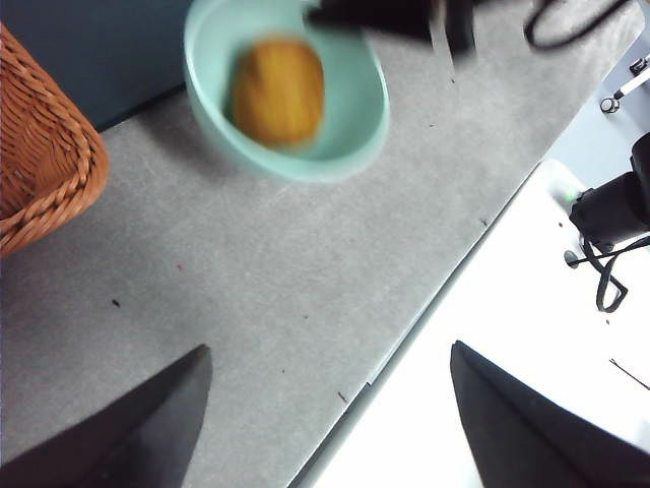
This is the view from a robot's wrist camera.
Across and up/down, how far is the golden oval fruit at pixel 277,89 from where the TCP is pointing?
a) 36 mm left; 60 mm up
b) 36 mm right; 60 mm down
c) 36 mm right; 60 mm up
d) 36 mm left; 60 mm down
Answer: a)
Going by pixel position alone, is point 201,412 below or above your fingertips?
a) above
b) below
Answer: b)
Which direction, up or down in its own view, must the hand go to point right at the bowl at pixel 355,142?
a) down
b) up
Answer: b)
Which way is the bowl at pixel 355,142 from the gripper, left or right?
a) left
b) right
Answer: b)
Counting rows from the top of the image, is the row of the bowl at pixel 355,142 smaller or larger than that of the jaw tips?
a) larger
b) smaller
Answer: b)
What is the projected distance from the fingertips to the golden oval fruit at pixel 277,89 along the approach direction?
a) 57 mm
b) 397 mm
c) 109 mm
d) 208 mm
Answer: d)
